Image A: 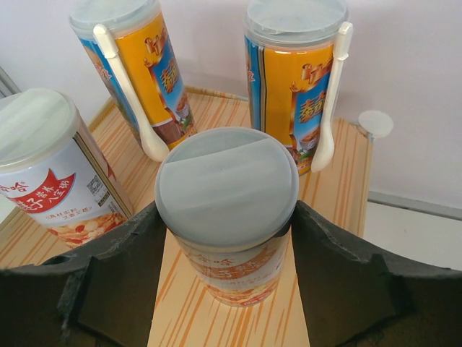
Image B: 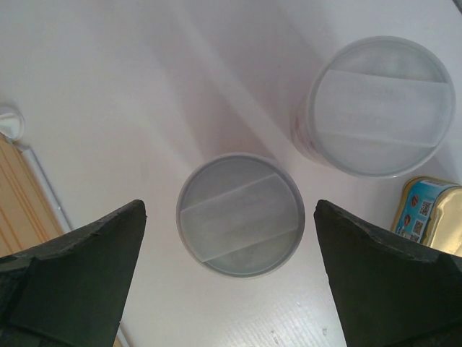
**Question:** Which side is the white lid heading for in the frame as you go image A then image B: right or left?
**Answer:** right

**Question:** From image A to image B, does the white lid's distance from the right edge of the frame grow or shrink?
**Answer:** shrink

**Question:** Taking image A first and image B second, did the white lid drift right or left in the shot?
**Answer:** right

